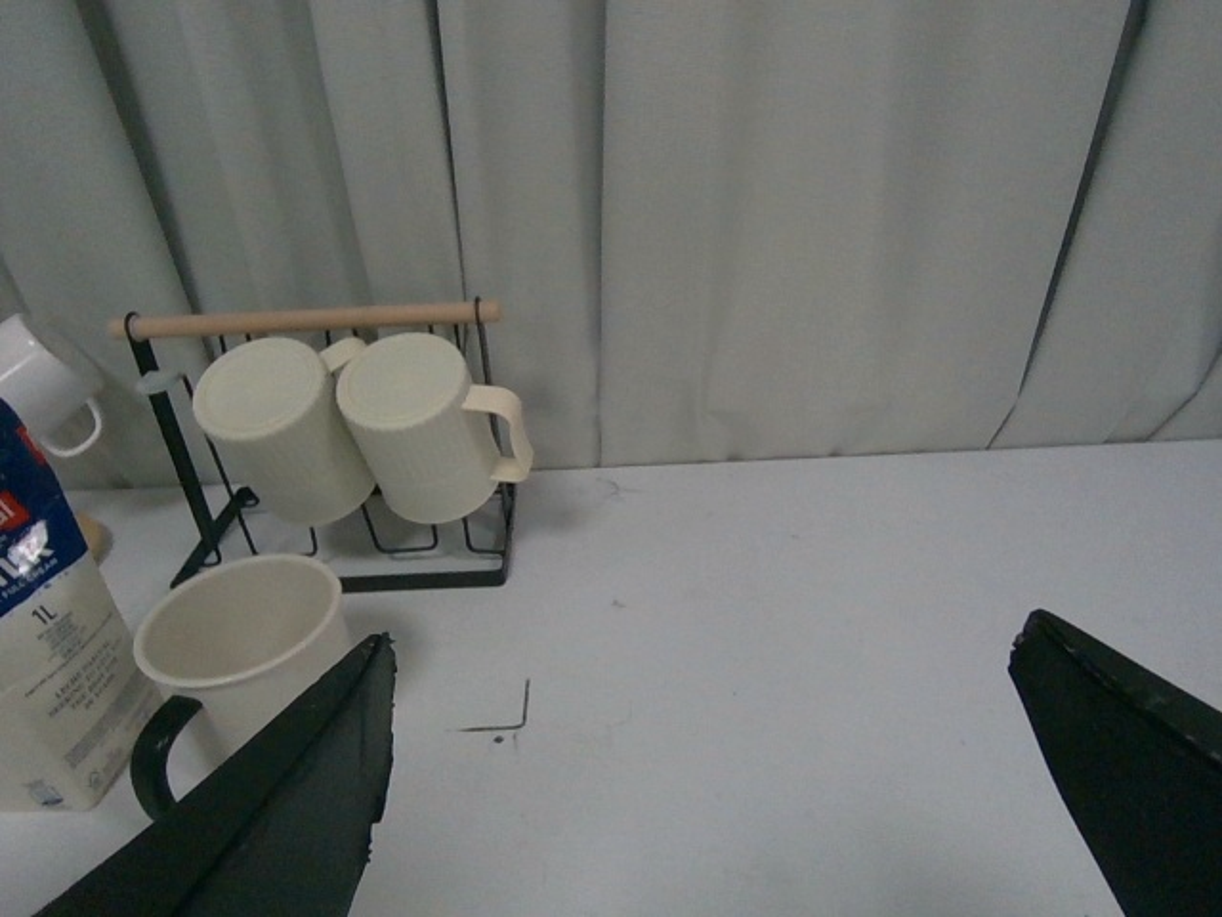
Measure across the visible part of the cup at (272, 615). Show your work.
Physical size ≈ 8.8 cm
Opposite edges: (174, 694), (329, 570)
Apparent size = sqrt((329 - 174)^2 + (694 - 570)^2) = 198 px
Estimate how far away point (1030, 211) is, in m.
0.521
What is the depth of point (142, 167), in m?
0.493
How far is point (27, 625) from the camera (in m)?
0.331
